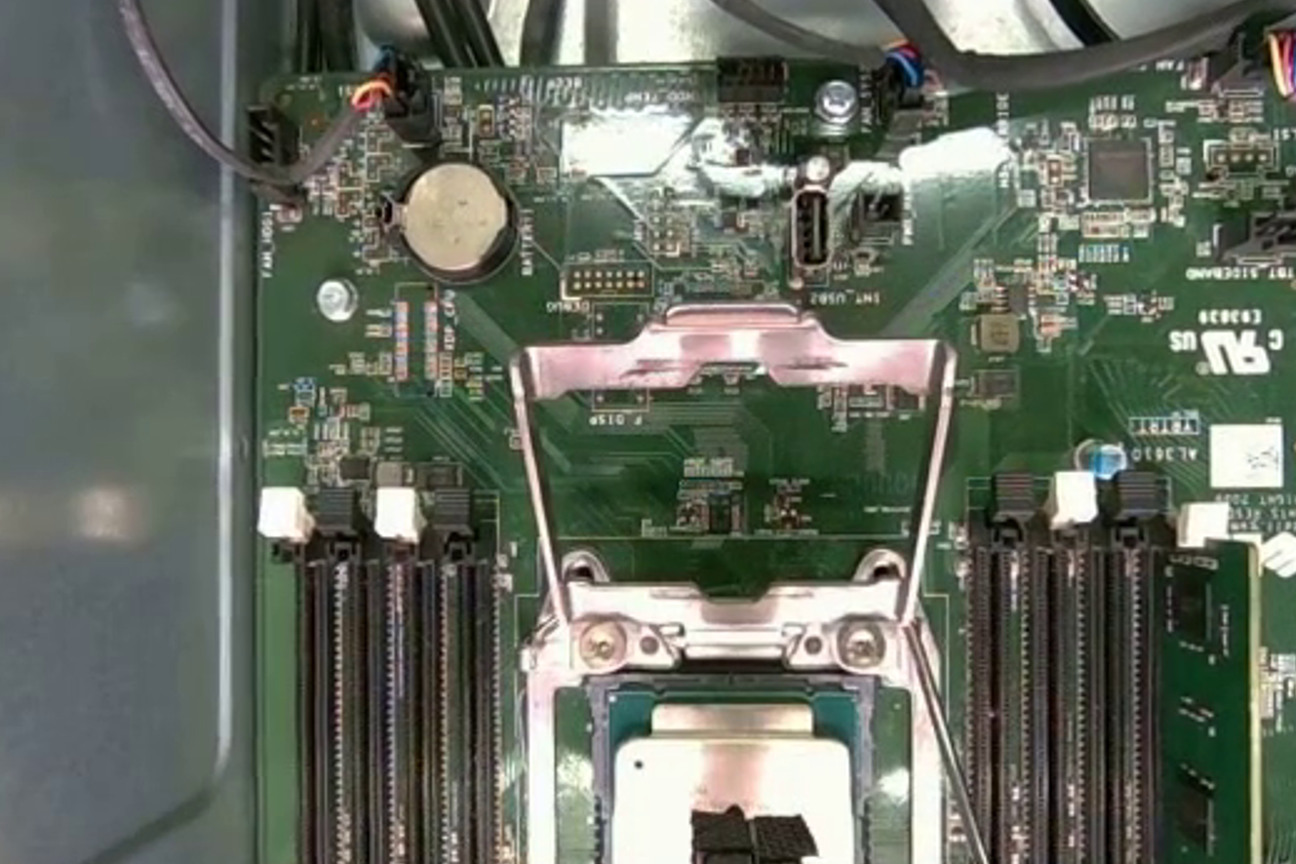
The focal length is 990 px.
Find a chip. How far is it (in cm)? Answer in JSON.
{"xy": [1119, 163], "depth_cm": 18.1}
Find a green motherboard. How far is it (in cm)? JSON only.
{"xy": [1202, 593], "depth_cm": 16.1}
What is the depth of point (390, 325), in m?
0.187
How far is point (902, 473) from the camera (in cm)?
18.2
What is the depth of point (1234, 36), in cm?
17.2
